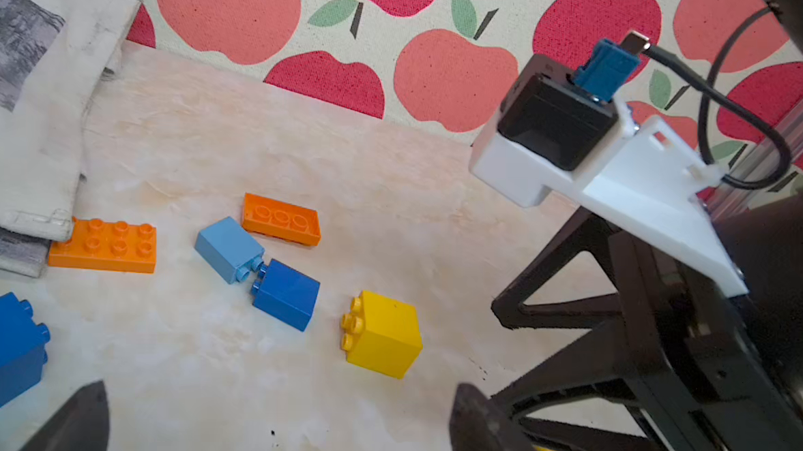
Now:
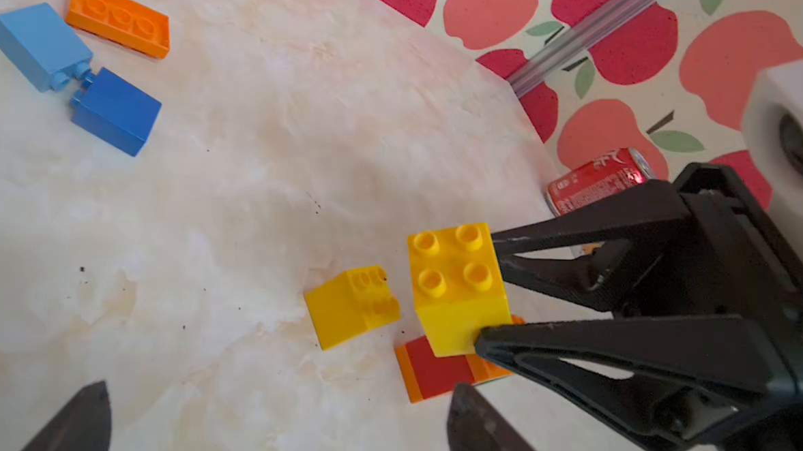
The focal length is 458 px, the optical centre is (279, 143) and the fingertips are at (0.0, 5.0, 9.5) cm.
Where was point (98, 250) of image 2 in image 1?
[283, 415]
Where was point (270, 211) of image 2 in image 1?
[434, 379]
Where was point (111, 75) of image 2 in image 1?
[279, 264]
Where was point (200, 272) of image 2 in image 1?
[374, 439]
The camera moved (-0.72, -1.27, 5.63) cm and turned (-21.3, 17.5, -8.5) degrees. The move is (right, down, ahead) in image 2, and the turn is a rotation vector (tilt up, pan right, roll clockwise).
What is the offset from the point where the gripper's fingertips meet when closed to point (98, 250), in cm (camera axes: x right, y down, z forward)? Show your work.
In image 1: (283, 415)
Lens distortion: small, but non-square pixels can throw off triangulation
Depth by eye ≈ 21.8 cm
Right of the camera ≈ -8.6 cm
Down from the camera ≈ 4.8 cm
Offset = (right, down, depth) - fingertips = (-8.6, 4.8, 21.8) - (0.0, 5.0, 9.5) = (-8.6, -0.2, 12.3) cm
Between the fingers? no
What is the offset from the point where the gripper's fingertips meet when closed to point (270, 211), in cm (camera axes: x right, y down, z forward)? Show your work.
In image 1: (434, 379)
Lens distortion: small, but non-square pixels can throw off triangulation
Depth by eye ≈ 30.3 cm
Right of the camera ≈ -0.6 cm
Down from the camera ≈ 4.2 cm
Offset = (right, down, depth) - fingertips = (-0.6, 4.2, 30.3) - (0.0, 5.0, 9.5) = (-0.6, -0.8, 20.8) cm
Between the fingers? no
